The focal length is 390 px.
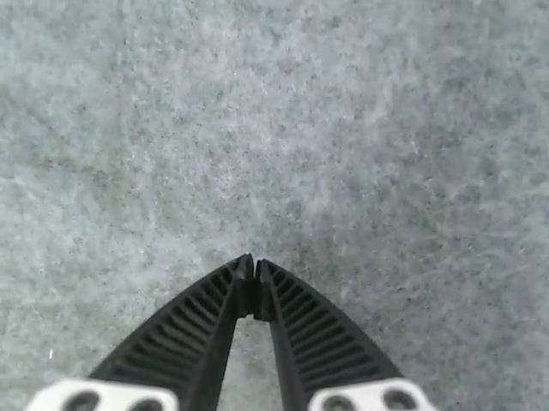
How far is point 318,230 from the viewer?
0.453 feet

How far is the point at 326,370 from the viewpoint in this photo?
0.083 metres

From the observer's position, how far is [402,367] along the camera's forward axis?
130 millimetres

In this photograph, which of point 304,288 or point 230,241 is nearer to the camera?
point 304,288

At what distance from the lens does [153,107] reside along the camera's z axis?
15.0cm

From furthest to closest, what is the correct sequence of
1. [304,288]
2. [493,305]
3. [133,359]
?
[493,305], [304,288], [133,359]

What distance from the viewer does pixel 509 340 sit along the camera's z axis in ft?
0.420

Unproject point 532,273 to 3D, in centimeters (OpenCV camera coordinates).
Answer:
(8.3, 2.3, 13.0)

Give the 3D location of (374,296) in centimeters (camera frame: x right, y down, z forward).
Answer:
(3.2, 3.1, 13.4)

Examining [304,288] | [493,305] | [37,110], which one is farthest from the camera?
[37,110]

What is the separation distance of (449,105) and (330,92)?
43 mm

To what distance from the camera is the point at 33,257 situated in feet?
0.482

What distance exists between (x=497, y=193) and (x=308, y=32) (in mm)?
90

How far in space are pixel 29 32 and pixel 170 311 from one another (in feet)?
0.456

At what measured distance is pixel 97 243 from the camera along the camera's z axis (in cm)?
14.5

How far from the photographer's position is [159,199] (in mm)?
145

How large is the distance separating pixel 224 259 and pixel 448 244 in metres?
0.079

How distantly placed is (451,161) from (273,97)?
6.9 cm

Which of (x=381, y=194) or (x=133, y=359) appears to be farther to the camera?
(x=381, y=194)

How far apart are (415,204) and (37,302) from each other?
0.470 feet

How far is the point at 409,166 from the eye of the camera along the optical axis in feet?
0.452

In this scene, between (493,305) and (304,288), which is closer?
(304,288)

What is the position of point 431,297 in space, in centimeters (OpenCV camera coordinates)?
(5.1, 3.1, 13.2)
